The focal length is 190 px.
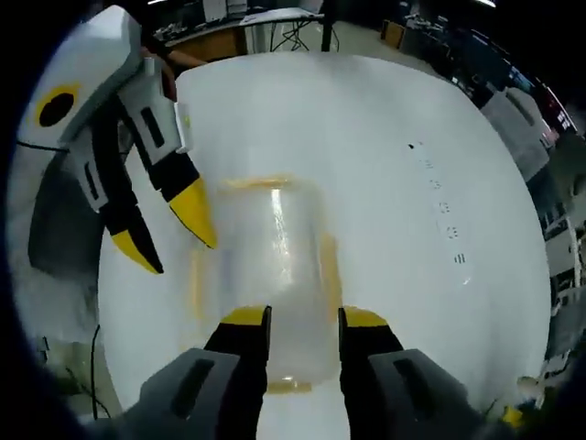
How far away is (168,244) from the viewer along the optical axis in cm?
21.7

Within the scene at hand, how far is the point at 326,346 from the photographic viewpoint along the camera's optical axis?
18.1 cm

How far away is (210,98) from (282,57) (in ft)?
0.97

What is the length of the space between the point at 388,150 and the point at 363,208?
129 mm

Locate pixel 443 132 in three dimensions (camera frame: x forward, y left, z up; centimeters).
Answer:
(33.0, -34.1, 21.5)

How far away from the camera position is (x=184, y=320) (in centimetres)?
18.3

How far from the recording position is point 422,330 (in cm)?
18.3

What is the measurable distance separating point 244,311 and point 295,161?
221mm

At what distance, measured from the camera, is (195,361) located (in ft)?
0.15

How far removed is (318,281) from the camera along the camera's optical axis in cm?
20.8

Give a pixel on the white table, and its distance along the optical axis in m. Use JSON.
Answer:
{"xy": [385, 119], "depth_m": 0.321}

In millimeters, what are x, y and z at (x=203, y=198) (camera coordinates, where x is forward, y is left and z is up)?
(108, 59, 15)

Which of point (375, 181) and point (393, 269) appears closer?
point (393, 269)

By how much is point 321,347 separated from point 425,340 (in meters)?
0.14

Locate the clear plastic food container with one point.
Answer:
(274, 275)

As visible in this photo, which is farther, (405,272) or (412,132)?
(412,132)

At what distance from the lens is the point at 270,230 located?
22.9 centimetres

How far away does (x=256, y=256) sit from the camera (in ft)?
0.71

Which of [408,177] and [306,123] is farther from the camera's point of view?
[306,123]
